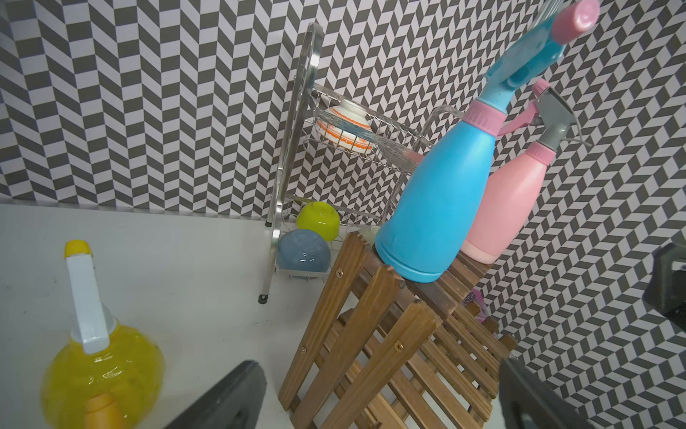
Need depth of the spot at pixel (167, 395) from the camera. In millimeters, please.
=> 306
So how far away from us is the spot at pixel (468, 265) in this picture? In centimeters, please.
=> 31.1
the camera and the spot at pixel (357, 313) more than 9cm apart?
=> Yes.
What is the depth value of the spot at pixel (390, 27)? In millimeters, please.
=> 516
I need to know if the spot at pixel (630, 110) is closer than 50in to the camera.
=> Yes.
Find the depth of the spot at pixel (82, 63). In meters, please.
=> 0.363
